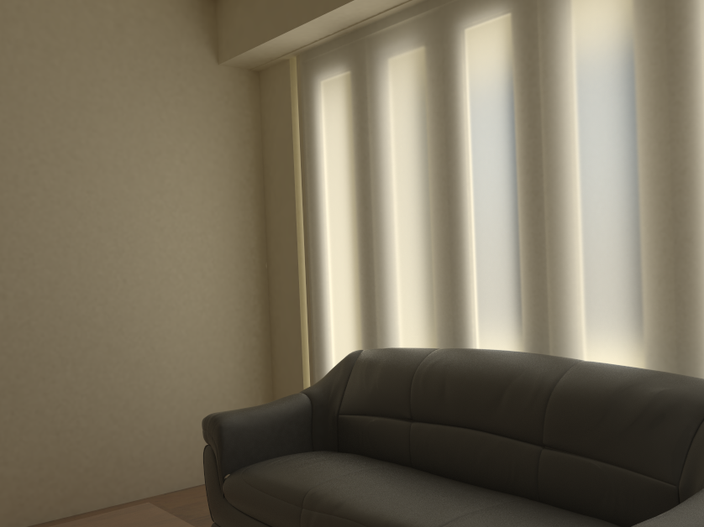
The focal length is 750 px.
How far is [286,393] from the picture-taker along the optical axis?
4.75 m

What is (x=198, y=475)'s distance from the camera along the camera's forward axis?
4504mm

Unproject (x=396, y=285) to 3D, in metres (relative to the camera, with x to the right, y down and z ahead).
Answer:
(0.23, 0.12, 3.90)

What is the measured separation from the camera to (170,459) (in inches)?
173

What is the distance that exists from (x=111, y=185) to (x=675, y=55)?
2942 mm

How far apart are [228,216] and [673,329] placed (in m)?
2.79

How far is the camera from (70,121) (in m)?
4.07

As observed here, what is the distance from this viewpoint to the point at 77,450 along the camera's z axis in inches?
159

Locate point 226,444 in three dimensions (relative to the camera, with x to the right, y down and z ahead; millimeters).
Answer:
(-569, 820, 3338)

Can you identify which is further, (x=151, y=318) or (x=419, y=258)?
(x=151, y=318)

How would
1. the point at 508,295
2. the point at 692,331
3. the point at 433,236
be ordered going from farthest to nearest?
1. the point at 433,236
2. the point at 508,295
3. the point at 692,331

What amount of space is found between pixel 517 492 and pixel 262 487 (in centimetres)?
103

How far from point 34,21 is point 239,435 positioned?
247cm

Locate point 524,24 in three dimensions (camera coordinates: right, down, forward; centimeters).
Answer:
(74, -102, 325)

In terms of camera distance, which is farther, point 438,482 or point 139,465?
point 139,465

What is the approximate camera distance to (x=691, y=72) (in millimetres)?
2706

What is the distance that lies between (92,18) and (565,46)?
2610 mm

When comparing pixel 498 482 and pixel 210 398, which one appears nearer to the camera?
pixel 498 482

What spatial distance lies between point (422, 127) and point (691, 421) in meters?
1.93

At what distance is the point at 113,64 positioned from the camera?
424 cm

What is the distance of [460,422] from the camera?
302cm

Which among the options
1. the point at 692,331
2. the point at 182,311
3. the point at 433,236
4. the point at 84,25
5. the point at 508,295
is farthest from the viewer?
the point at 182,311

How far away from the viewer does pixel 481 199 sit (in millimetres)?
3453
